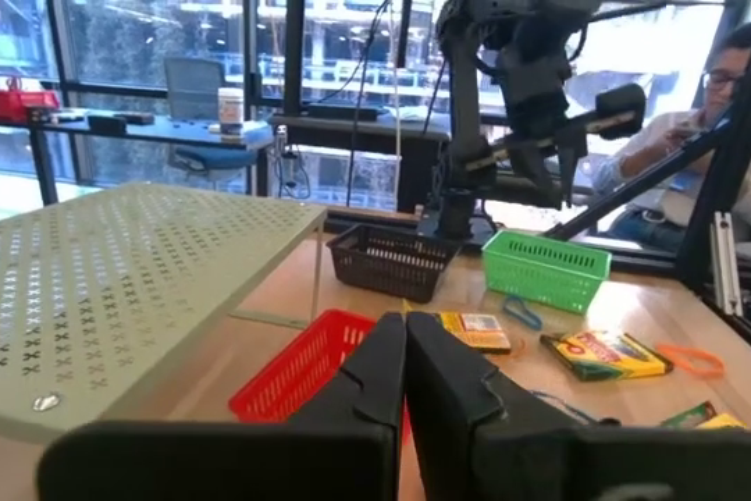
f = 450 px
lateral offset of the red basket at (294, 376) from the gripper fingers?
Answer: 6.2 cm left
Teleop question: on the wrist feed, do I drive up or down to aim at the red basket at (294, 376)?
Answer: down
